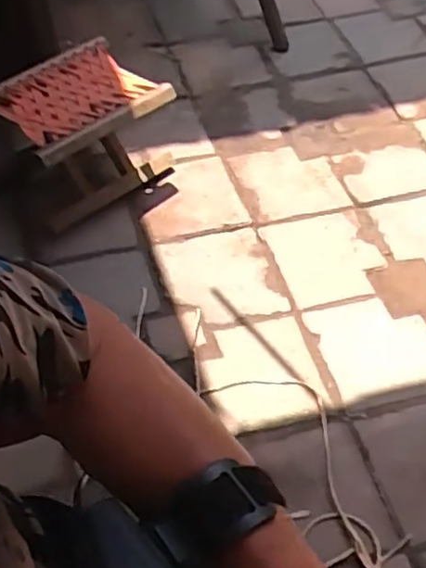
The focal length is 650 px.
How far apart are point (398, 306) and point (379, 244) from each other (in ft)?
0.460

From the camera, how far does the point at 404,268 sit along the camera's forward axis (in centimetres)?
119.7

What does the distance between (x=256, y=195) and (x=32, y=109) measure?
1.416ft

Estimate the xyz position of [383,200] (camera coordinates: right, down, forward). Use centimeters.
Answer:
(32.9, -16.0, 129.2)

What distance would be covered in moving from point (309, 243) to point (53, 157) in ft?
1.556

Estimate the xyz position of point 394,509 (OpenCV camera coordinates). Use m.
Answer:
(0.254, 0.316, 0.909)

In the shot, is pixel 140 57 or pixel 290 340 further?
pixel 140 57

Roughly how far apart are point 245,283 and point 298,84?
57.5cm

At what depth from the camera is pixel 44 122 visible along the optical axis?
1091 mm

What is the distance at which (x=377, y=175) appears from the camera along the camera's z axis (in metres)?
1.360

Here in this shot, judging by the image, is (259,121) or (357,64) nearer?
(259,121)

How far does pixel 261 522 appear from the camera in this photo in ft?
0.950

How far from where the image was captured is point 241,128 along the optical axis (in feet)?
4.693

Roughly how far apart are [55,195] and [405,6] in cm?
112.8

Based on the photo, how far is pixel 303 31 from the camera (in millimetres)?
1673

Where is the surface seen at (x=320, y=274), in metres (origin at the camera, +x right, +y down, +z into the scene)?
(0.189, -0.016, 1.162)

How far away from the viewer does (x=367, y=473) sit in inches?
36.45

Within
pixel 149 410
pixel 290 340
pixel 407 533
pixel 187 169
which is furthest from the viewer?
pixel 187 169

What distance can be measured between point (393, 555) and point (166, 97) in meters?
0.797

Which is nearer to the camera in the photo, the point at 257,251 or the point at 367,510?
the point at 367,510

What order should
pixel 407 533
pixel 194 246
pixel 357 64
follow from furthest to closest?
pixel 357 64 > pixel 194 246 > pixel 407 533

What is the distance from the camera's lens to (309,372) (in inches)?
40.31

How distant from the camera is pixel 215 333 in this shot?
1.069m
